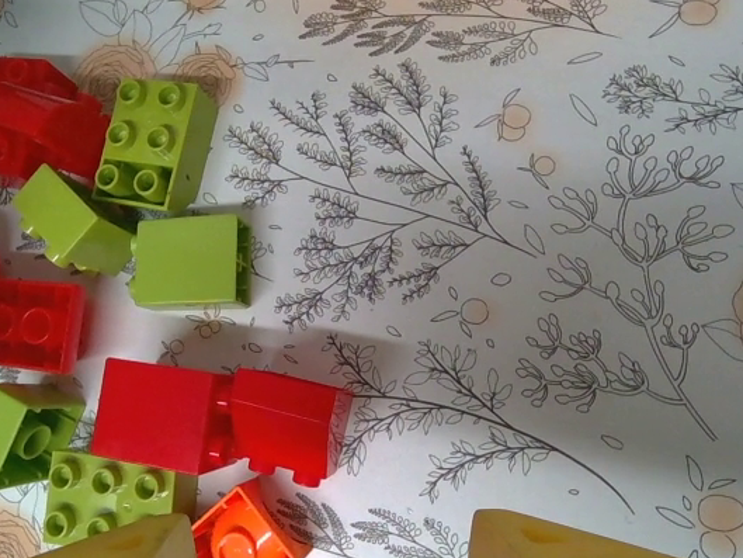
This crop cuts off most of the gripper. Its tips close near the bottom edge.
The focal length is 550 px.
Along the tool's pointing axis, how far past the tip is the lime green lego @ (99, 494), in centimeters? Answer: About 7.2 centimeters along the axis.
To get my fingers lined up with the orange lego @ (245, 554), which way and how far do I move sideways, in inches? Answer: Roughly 1.1 inches to the left.
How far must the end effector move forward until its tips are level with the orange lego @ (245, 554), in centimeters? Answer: Still 5.9 centimeters.
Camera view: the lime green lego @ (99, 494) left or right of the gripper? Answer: That's left.
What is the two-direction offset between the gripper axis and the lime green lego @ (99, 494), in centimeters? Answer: Move 7.6 centimeters to the left and 5.4 centimeters down.
